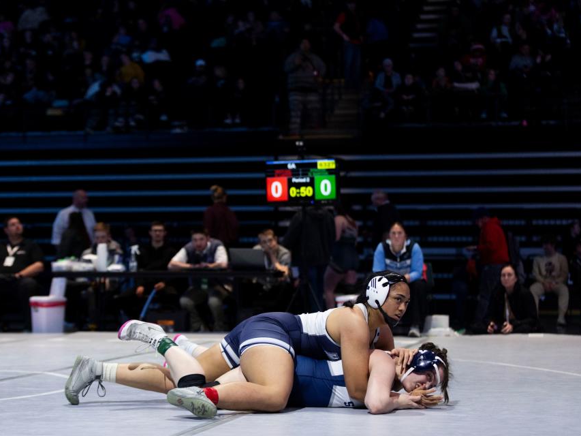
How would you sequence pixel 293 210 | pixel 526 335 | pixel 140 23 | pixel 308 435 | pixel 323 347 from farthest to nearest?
pixel 140 23 > pixel 293 210 > pixel 526 335 > pixel 323 347 > pixel 308 435

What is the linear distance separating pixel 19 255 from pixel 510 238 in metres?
6.35

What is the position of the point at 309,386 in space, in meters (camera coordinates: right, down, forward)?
(0.11, 1.01, 6.41)

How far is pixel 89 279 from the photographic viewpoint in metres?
13.9

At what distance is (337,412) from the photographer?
20.6ft

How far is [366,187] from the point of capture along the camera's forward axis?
55.6ft

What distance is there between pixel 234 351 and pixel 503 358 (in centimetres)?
388

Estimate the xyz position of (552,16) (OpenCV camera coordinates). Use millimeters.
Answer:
(4317, -3322, 17658)

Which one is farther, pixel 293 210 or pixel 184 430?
pixel 293 210

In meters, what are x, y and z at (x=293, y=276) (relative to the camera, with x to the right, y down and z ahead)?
(0.04, 0.75, 13.55)

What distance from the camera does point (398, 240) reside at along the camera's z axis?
12063 mm

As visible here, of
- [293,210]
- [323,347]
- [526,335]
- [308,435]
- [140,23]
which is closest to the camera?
[308,435]

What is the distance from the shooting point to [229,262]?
520 inches

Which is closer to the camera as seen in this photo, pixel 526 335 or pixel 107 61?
pixel 526 335

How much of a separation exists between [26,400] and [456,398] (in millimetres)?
2787

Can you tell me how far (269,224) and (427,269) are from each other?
190 inches

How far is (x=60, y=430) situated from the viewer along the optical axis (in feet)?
18.3

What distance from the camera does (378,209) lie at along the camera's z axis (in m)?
14.0

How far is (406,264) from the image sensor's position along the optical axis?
1225 centimetres

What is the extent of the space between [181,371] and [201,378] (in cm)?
14

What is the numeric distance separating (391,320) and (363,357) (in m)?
0.32

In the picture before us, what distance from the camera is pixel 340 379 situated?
6387mm
